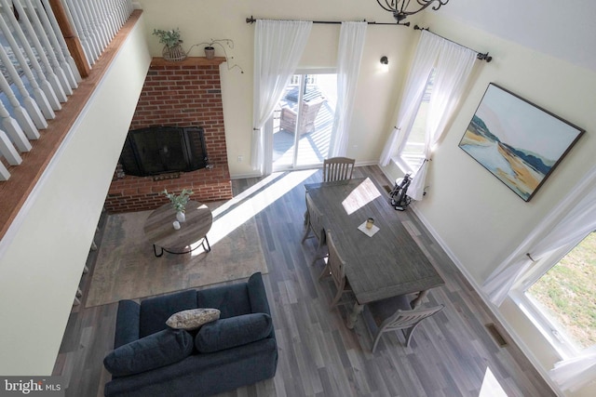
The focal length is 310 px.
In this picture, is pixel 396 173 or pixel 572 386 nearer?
pixel 572 386

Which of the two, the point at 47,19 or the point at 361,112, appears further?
the point at 361,112

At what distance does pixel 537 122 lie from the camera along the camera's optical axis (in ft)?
10.2

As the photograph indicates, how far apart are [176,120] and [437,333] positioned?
4.50 meters

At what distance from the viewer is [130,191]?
4.53 meters

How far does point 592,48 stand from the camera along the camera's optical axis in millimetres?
2604

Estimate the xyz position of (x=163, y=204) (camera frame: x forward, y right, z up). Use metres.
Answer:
(4.80, -2.10, -0.09)

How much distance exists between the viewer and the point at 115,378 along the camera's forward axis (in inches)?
92.9

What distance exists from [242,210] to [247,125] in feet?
4.41

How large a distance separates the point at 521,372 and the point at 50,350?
4.24 m

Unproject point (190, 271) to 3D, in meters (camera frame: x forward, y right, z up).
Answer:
(3.97, -1.39, -0.95)

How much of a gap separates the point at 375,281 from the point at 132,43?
3.40m

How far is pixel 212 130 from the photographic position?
4.76 meters

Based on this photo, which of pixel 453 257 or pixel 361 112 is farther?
pixel 361 112

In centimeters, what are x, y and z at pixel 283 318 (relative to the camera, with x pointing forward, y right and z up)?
(361, -17, -141)

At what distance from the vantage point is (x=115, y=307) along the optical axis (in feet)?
11.7

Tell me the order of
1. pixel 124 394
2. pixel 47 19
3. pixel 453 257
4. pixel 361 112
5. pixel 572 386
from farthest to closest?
pixel 361 112, pixel 453 257, pixel 572 386, pixel 124 394, pixel 47 19

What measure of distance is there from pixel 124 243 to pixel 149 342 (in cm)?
225

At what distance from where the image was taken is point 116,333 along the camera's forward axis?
9.05 ft

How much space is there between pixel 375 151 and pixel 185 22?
3.84 metres

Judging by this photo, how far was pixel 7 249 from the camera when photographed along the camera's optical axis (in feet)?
3.38

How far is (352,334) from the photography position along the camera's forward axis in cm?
353

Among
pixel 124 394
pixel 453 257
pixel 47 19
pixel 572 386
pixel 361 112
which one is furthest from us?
pixel 361 112
